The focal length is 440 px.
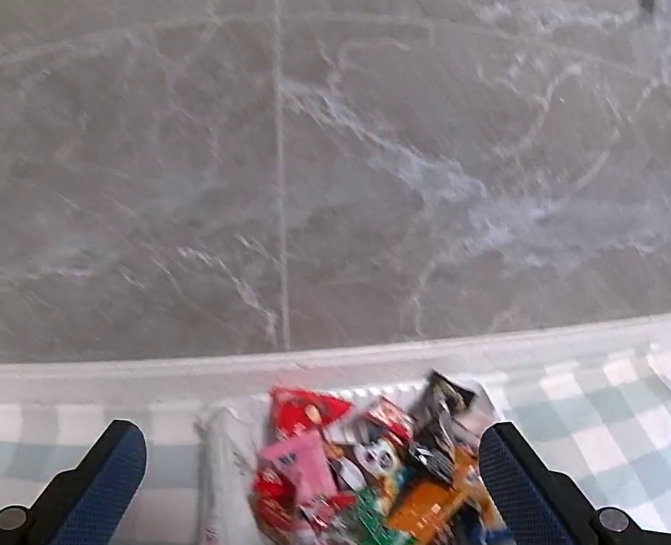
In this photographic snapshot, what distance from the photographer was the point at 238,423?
0.347m

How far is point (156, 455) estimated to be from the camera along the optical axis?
373 millimetres

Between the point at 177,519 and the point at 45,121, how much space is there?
34.9cm

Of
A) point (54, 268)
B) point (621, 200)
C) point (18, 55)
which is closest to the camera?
point (18, 55)

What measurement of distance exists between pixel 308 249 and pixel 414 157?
12.0 centimetres

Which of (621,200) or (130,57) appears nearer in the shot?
(130,57)

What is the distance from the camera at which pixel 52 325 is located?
36.5 cm

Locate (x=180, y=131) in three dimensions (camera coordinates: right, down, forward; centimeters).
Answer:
(-11.6, -10.8, 30.7)

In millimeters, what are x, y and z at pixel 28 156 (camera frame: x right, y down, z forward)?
(-246, -100, 284)

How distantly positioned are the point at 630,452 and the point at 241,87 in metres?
0.532

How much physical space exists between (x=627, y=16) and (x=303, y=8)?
1.029ft

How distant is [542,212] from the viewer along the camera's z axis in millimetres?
400

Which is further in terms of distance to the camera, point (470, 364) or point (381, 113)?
point (470, 364)

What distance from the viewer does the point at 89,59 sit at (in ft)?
0.857

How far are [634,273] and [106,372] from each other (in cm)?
62.7

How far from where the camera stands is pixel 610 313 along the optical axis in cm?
49.0

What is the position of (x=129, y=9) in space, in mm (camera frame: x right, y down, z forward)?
(-145, -194, 251)

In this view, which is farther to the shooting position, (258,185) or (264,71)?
(258,185)

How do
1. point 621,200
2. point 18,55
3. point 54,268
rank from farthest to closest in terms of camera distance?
point 621,200, point 54,268, point 18,55

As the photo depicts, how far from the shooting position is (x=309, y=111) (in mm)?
318

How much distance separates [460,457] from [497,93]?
0.314 metres

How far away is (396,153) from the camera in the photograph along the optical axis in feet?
1.141

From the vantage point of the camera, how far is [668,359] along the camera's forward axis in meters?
0.524
